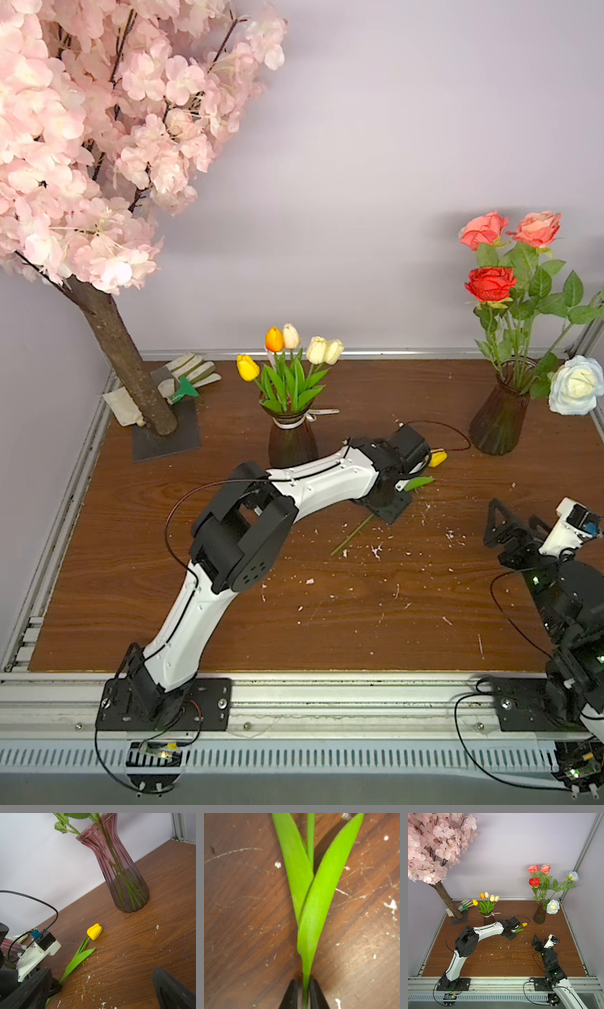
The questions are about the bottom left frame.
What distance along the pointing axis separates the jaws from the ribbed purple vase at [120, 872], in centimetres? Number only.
20.1
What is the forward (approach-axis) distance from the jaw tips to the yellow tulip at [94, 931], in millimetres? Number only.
199
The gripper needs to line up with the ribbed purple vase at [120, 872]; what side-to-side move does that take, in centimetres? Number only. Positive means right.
5.2
